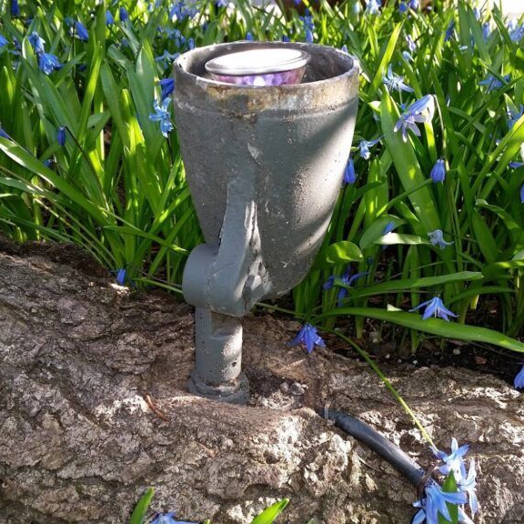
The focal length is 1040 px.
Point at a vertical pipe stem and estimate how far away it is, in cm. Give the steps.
Pixel: (218, 358)
Endpoints: (213, 311), (224, 401)
Apparent size = sqrt((224 - 213)**2 + (401 - 311)**2) = 91 px
Physical size ~ 6.0 cm
Depth = focal length * physical size / apparent size = 1040 * 6.0 / 91 = 68.6 cm
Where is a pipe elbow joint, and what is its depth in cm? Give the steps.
Pixel: (223, 281)
Endpoints: (183, 271), (268, 291)
Apparent size = sqrt((268 - 183)**2 + (291 - 271)**2) = 87 px
Physical size ~ 5.3 cm
Depth = focal length * physical size / apparent size = 1040 * 5.3 / 87 = 63.4 cm
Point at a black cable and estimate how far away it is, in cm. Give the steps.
Pixel: (378, 445)
Endpoints: (327, 408), (424, 479)
Apparent size = sqrt((424 - 327)**2 + (479 - 408)**2) = 120 px
Physical size ~ 7.8 cm
Depth = focal length * physical size / apparent size = 1040 * 7.8 / 120 = 67.6 cm
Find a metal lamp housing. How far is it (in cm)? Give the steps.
Pixel: (257, 190)
Endpoints: (213, 398), (288, 45)
Apparent size = sqrt((288 - 213)**2 + (398 - 45)**2) = 361 px
Physical size ~ 21.1 cm
Depth = focal length * physical size / apparent size = 1040 * 21.1 / 361 = 60.8 cm
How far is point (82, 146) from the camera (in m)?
0.83
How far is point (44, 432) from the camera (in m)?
0.66
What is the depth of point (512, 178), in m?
0.77
